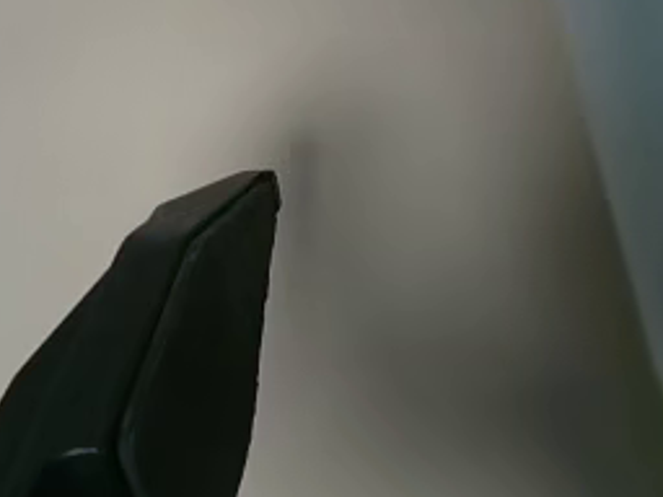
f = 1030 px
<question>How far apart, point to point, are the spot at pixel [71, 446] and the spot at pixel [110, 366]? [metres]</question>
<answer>0.009 m.</answer>
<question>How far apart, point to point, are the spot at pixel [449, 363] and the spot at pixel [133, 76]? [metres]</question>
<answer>0.061 m.</answer>
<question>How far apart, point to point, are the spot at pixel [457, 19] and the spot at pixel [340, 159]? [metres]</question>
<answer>0.025 m.</answer>
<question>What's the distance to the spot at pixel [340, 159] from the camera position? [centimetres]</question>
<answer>14.4 cm.</answer>
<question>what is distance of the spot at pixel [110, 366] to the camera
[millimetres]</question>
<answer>88 mm.</answer>
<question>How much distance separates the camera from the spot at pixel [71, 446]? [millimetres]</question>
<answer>81 mm.</answer>
